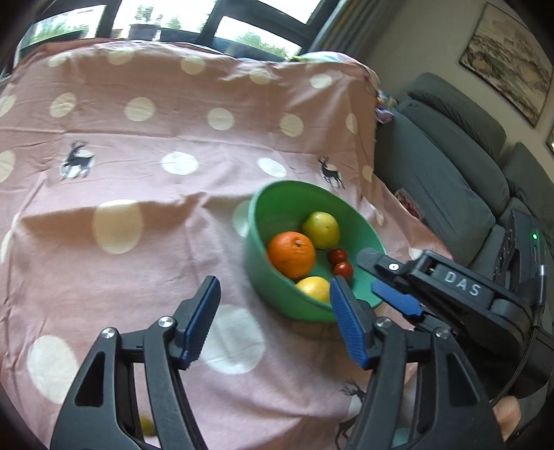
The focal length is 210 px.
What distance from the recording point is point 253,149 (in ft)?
1.476

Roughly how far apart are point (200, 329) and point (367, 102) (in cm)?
70.6

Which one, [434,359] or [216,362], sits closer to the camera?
[434,359]

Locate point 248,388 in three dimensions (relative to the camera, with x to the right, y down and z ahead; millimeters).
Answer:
(-25, 136, 140)

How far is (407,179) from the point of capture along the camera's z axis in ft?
1.966

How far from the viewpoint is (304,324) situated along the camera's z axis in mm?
221

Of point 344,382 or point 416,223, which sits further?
point 416,223

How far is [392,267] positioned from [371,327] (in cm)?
6.2

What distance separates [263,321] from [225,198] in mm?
163

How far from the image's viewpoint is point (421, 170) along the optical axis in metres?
0.595

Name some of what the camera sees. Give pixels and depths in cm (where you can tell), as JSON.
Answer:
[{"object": "small yellow-green fruit", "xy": [147, 424]}, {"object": "grey sofa", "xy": [450, 166], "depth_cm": 58.1}, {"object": "bowl", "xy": [287, 187], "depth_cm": 28.4}, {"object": "pink cloth", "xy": [138, 207], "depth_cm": 20.7}]

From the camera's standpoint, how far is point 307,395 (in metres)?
0.140

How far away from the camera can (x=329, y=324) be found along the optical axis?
234mm

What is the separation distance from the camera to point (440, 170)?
57.6 centimetres

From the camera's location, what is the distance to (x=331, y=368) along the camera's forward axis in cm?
18.9

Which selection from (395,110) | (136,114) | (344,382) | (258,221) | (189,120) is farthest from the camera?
(395,110)

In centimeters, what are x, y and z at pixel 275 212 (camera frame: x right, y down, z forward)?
(-0.3, -2.0, 30.2)

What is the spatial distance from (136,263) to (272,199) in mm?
186
